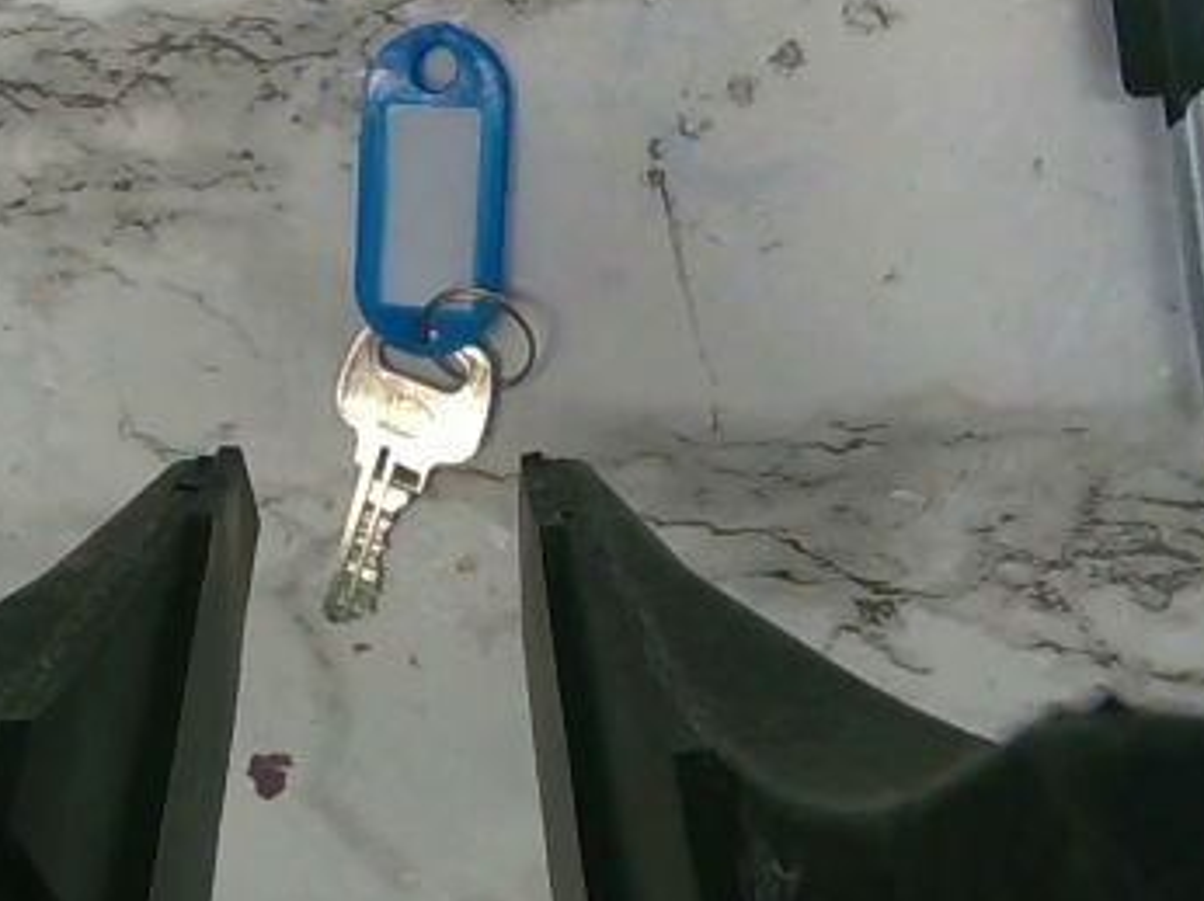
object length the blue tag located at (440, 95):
1.9 in
